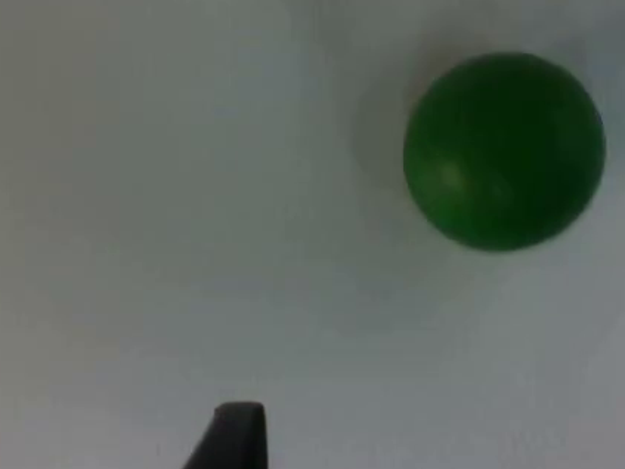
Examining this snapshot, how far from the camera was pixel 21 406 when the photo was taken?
22.5 cm

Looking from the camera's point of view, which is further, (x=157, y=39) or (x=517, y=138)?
(x=157, y=39)

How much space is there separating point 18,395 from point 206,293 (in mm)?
53

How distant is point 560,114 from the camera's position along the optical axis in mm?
192

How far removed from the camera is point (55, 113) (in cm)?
22.0

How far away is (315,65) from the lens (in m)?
0.22

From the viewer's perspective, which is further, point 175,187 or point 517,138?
point 175,187

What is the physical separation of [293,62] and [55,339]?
9.0 cm

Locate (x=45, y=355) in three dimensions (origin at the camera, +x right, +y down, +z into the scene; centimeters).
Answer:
(-6.6, 3.0, 22.5)

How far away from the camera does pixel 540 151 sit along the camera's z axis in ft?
0.62

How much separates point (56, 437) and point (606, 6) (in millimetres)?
174

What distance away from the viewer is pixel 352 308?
0.753 ft

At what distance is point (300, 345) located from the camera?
0.752 feet

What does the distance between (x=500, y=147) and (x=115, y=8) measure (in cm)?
9.9

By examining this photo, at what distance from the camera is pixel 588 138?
0.20m

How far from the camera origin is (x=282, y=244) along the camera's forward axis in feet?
0.74

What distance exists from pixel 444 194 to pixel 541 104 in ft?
0.09

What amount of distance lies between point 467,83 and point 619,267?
2.78 inches

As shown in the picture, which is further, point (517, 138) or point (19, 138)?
point (19, 138)

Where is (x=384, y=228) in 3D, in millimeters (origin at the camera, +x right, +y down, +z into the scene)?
(18, -1, 228)

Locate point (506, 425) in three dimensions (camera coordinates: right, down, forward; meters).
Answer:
(0.049, 0.049, 0.235)
